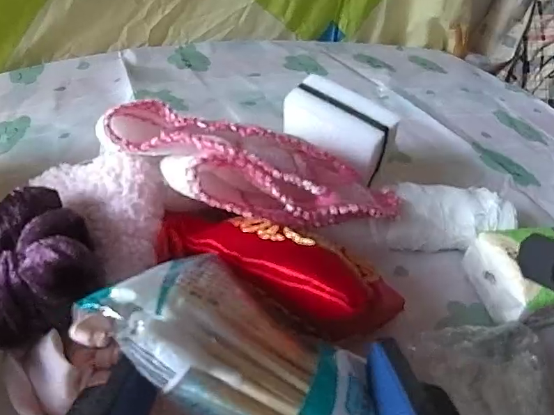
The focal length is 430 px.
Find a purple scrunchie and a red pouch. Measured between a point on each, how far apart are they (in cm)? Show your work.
Purple scrunchie: at (17, 273), depth ≈ 11.1 cm
Red pouch: at (275, 273), depth ≈ 12.2 cm
Offset across the image ≈ 7.6 cm
Depth offset = 12.2 - 11.1 = 1.1 cm
Distance = sqrt(offset across the image^2 + depth offset^2) = sqrt(7.6^2 + 1.1^2) = 7.7 cm
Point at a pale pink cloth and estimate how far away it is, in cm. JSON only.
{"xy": [44, 376], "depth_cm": 11.1}
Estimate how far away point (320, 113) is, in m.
0.197
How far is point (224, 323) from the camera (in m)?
0.104
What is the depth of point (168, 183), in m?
0.152
